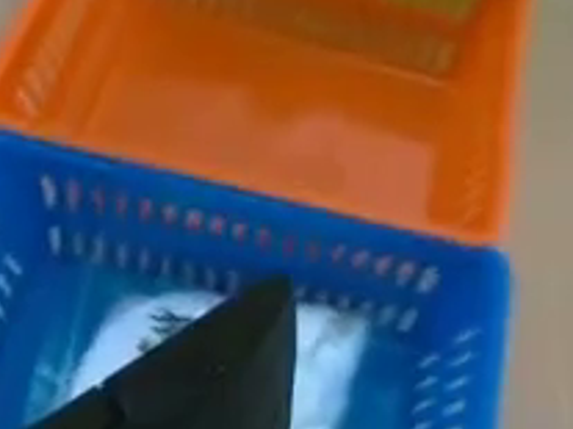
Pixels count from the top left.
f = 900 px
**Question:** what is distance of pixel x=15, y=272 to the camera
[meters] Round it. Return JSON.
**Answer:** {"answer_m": 0.27}

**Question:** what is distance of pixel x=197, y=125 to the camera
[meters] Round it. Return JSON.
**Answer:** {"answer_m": 0.32}

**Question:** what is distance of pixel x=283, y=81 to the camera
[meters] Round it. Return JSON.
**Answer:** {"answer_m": 0.33}

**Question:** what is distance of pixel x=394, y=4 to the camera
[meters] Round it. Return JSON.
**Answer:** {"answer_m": 0.31}

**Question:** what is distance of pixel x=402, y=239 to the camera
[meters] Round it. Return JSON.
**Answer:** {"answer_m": 0.24}

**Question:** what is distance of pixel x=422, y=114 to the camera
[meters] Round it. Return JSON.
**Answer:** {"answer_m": 0.33}

